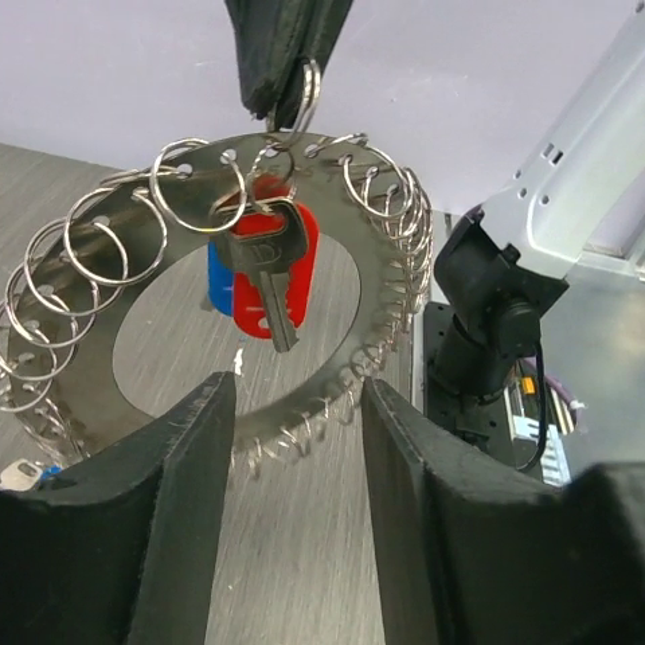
Depth-wise, along the approach, the blue-tagged key lies in front of the fingers by 24 mm.
Laterally, the blue-tagged key lies away from the gripper tips by 22 mm left.
